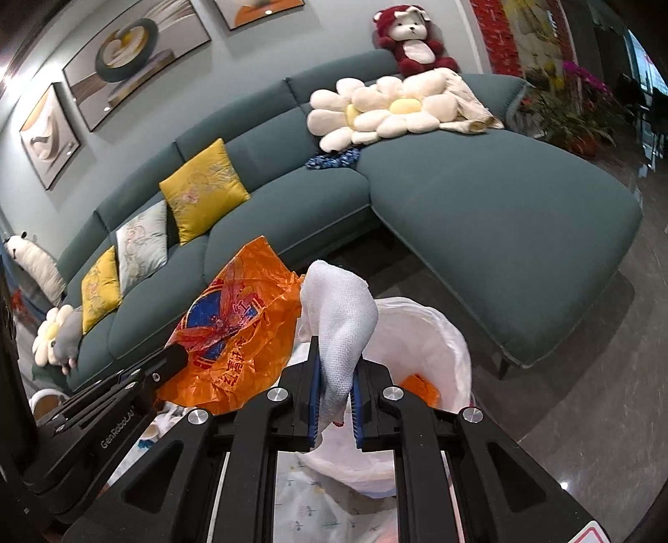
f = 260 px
depth of pixel x=334, y=241
a: 2.737 metres
b: 0.975 metres
c: 1.633 metres
d: 0.582 metres
b
Please verify whether the lens is less than 0.055 metres from pixel x=280, y=398.
a: Yes
b: No
b
Please give distance of pixel x=523, y=121 from pixel x=334, y=241.
a: 3.195 metres
b: 1.691 metres
b
Depth-wise, pixel x=145, y=108 or pixel x=425, y=396: which comes first?
a: pixel x=425, y=396
b: pixel x=145, y=108
a
Pixel x=363, y=263 closer than pixel x=431, y=174?
a: No
b: Yes
a
Give an estimate of the distance between pixel x=425, y=396 and pixel x=280, y=398.
a: 0.423 metres
b: 0.869 metres
a
please estimate depth for pixel x=523, y=121
a: 1.217 metres
b: 0.860 metres
a
Between pixel x=145, y=108 and pixel x=431, y=174, what's the distance?
a: 2.776 metres
b: 4.725 metres
c: 1.631 metres
d: 8.044 metres
c
